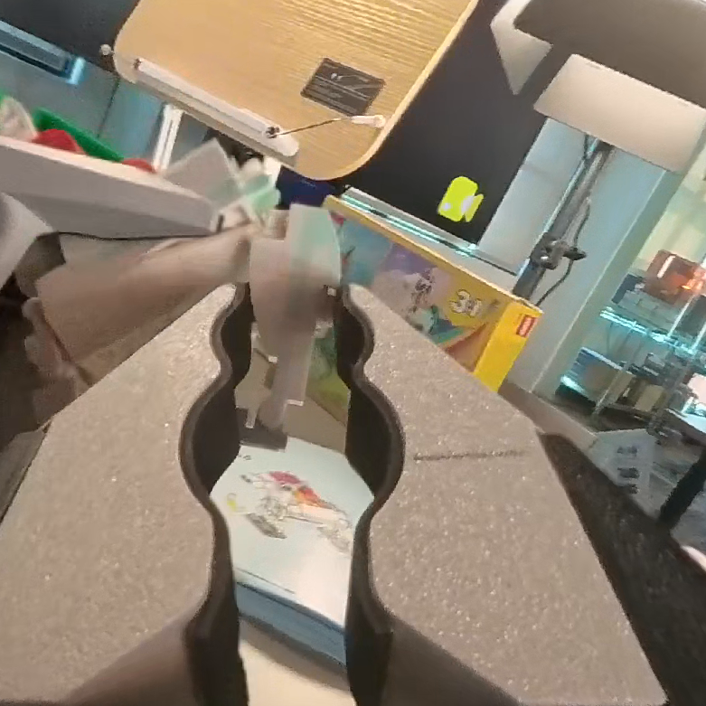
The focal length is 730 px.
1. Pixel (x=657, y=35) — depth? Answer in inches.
22.3 in
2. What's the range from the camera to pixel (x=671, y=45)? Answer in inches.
22.2 in
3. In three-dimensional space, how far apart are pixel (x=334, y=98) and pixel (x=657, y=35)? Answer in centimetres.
25.3 cm
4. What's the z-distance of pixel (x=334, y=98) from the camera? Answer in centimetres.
63.3 cm
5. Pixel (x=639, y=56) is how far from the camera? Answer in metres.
0.568 m
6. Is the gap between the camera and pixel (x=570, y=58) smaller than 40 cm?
No
